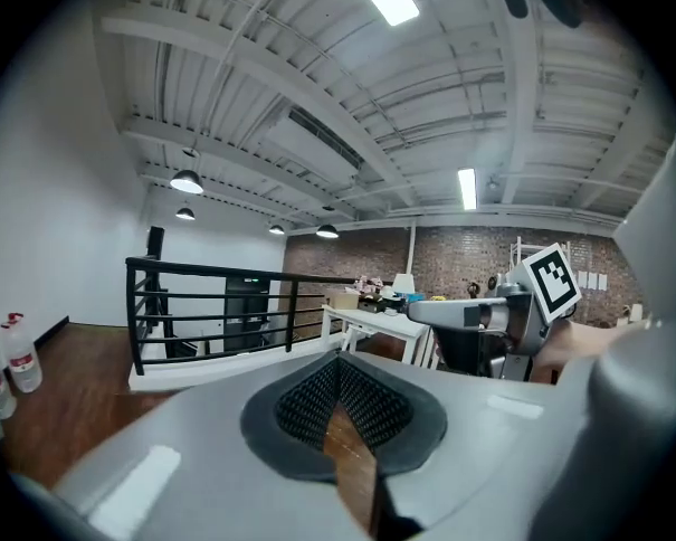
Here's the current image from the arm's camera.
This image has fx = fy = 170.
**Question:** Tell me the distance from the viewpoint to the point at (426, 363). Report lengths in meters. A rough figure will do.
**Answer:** 1.45 meters

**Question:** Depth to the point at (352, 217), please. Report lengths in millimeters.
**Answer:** 4900 millimeters

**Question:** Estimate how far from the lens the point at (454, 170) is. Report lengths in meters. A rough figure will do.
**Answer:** 2.35 meters

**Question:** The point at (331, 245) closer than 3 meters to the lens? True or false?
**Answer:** false

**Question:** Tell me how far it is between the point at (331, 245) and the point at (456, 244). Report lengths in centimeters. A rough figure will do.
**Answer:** 374 centimeters

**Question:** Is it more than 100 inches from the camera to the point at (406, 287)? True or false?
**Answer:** false

